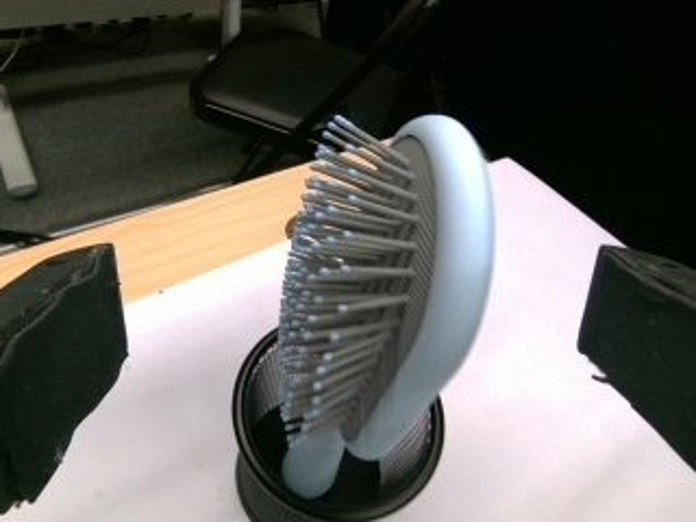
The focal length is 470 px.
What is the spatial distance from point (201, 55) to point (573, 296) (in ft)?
5.663

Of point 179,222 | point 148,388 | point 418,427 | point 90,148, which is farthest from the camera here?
point 90,148

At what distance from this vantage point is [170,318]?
31.7cm

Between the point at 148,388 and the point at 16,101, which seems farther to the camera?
the point at 16,101

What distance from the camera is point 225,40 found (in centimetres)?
149.6

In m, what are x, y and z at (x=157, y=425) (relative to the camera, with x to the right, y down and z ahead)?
(-0.112, 0.096, 0.270)

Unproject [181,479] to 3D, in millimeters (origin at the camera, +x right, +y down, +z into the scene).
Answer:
(-92, 121, 255)

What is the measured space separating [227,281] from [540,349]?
24.2cm

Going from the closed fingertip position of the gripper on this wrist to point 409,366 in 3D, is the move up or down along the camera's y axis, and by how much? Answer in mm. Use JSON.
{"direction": "down", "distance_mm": 22}

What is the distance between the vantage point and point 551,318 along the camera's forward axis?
39.0 cm

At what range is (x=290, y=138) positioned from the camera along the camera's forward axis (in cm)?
85.6

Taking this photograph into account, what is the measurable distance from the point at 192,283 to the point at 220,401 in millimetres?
94

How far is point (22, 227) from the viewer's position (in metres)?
1.091

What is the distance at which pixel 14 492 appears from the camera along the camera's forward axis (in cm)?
6.3

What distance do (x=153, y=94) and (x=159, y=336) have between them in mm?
1467

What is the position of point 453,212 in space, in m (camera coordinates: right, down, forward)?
(0.021, -0.010, 0.095)

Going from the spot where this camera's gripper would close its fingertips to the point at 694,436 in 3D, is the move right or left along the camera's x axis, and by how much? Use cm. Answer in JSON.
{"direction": "right", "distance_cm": 4.9}

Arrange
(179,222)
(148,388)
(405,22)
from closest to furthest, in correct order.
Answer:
(148,388)
(179,222)
(405,22)

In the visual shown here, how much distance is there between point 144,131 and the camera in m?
1.403

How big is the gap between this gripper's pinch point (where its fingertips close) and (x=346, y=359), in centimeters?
2.3

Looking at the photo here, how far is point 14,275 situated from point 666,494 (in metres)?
0.471

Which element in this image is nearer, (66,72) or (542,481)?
(542,481)

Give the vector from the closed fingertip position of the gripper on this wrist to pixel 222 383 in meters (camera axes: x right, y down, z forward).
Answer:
(-0.083, 0.076, 0.183)

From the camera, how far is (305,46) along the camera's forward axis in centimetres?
105.1

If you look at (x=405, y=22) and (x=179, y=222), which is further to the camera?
(x=405, y=22)

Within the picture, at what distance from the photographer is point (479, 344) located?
0.357 meters

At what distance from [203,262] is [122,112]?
1.308m
